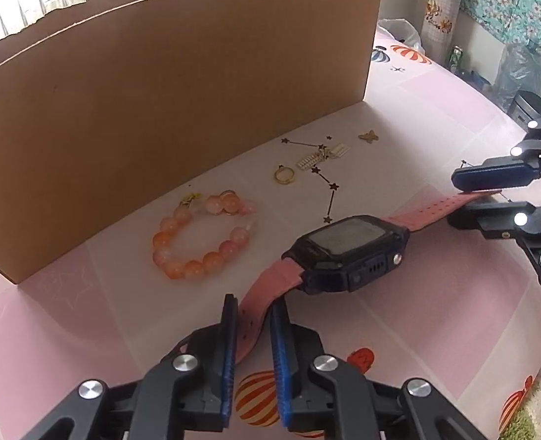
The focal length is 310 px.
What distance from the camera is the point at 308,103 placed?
0.673 feet

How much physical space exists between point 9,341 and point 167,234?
119mm

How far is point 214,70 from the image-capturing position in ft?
0.460

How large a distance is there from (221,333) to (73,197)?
0.108 m

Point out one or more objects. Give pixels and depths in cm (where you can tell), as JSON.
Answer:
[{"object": "gold bar charm", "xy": [323, 157], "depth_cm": 19.8}, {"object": "black-faced watch", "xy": [348, 254], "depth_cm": 11.2}, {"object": "gold butterfly", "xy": [369, 136], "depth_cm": 21.4}, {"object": "gold ring", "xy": [285, 174]}, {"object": "tall open cardboard box", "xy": [150, 98], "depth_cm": 12.9}, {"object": "orange bead bracelet", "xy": [200, 241]}]

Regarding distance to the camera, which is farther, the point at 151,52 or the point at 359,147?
the point at 359,147

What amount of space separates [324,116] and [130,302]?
189 mm

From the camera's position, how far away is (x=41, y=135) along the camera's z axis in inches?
4.01

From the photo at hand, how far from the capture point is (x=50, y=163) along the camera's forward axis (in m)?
0.114

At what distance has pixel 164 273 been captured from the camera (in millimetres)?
146

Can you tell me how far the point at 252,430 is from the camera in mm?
101

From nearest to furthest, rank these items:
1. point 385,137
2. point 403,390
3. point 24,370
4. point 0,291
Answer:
point 403,390, point 24,370, point 0,291, point 385,137

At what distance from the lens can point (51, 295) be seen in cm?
13.6

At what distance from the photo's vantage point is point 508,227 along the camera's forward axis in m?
0.119

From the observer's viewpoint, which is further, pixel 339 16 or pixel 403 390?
pixel 339 16

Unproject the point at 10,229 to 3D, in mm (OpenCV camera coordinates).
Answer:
(-135, 3, 116)

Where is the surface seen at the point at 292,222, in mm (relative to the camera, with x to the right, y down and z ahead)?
(12, 1, 166)

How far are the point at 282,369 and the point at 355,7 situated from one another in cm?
20.8
